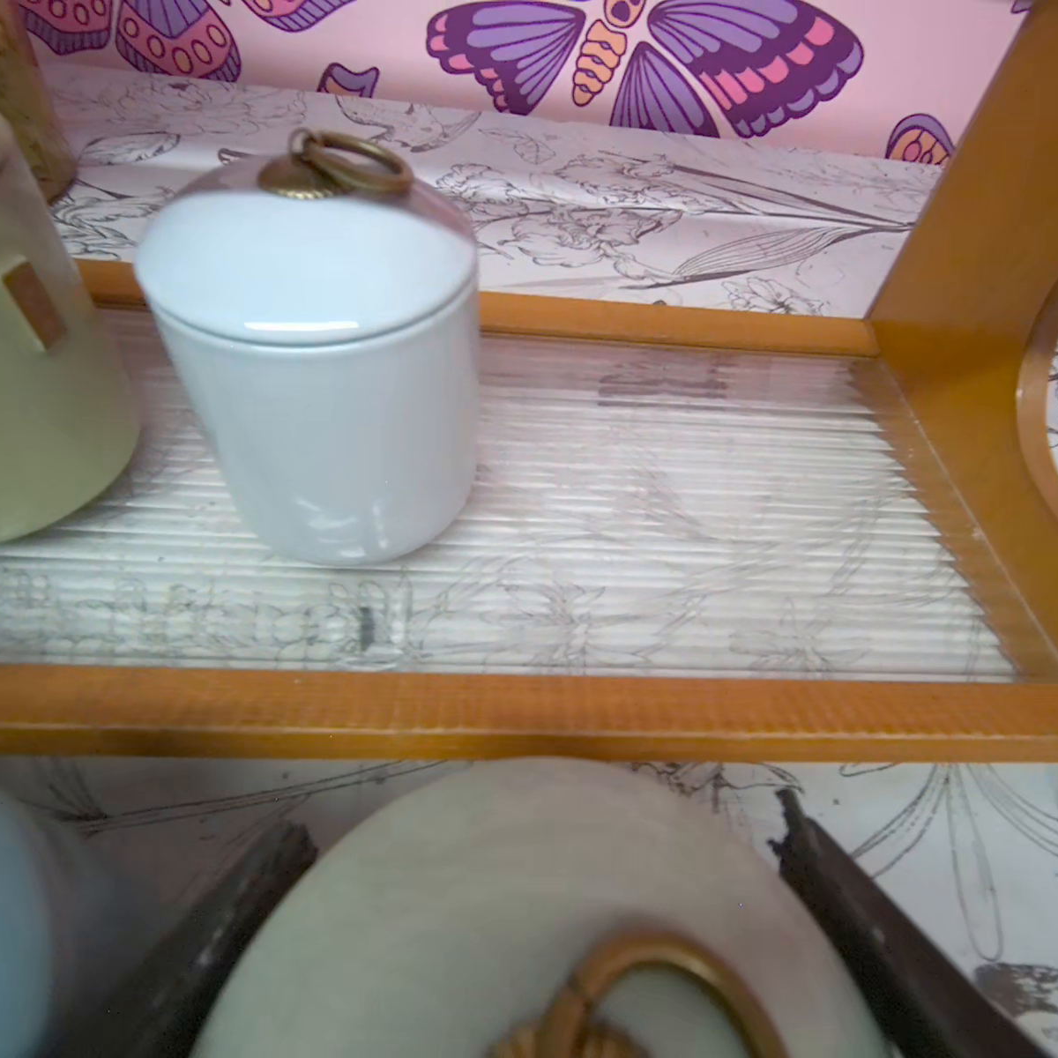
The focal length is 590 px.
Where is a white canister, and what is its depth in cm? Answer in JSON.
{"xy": [304, 262], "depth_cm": 12.1}
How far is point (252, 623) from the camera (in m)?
0.177
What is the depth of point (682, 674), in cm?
17.6
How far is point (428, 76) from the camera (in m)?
0.482
